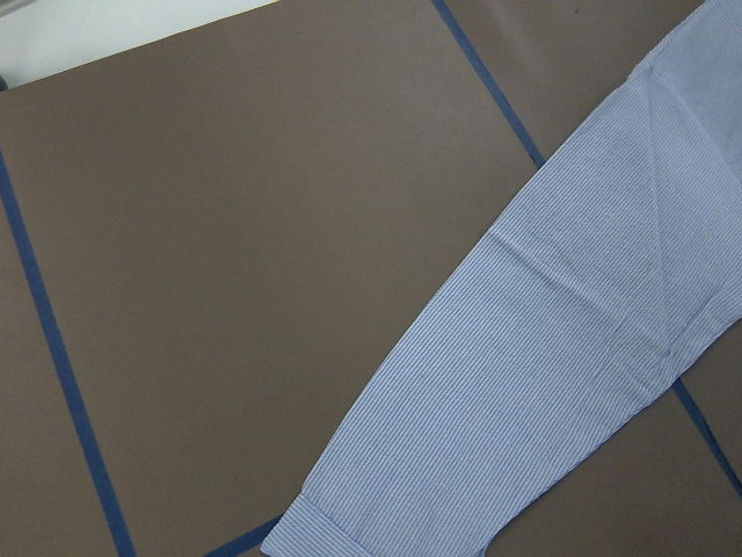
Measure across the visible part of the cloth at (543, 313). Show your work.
Real span ≈ 17.3 cm
Edge pixels: (474, 249), (644, 407)
Span in pixels = √((644 - 474)² + (407 - 249)²) = 232 px
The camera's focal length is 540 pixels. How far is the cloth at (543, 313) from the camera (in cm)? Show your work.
Distance from the camera = focal length × real span / span in pixels = 540 × 17.3 / 232 = 40.3 cm
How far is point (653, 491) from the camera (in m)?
0.384
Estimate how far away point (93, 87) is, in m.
0.445
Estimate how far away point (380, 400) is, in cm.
38.7
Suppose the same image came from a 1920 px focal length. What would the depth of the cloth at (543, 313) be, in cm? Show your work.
Distance from the camera = focal length × real span / span in pixels = 1920 × 17.3 / 232 = 143.2 cm
